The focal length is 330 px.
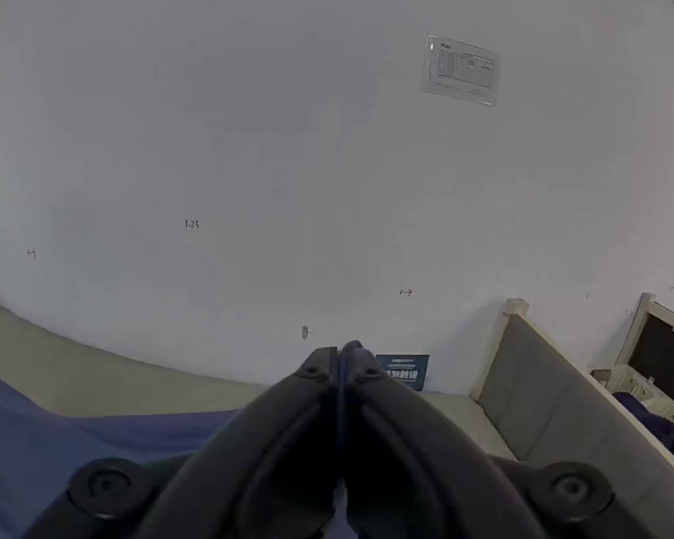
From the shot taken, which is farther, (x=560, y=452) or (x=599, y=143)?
(x=599, y=143)

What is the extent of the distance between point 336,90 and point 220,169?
355 mm

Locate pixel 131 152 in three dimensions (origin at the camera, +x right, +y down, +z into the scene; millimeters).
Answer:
(-565, -292, 750)

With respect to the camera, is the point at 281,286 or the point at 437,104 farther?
the point at 281,286

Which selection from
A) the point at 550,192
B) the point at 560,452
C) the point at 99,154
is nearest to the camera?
the point at 560,452

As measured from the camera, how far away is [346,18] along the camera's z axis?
661mm

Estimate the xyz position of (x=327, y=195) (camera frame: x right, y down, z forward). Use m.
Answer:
(-0.024, -0.186, 0.823)

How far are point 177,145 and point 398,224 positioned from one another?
0.620 meters

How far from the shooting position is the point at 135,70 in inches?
26.43

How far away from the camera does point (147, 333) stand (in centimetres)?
93.1

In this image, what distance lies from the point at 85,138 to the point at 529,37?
1330mm

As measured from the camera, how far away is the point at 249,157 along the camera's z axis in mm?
777

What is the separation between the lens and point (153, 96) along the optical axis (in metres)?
0.702

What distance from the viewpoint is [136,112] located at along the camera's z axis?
714 mm

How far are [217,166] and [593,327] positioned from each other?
145.3 centimetres

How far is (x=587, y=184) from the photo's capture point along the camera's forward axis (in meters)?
0.852

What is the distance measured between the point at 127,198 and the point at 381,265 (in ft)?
2.407

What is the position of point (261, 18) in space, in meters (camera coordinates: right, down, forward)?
(-0.199, -0.614, 0.649)

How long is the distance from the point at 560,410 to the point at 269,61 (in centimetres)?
108.6

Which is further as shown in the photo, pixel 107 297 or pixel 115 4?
pixel 107 297

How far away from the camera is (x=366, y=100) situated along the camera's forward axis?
0.742m

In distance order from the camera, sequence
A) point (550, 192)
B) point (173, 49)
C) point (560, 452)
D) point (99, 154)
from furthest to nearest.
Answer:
point (550, 192), point (99, 154), point (173, 49), point (560, 452)

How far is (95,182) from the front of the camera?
76.9 cm
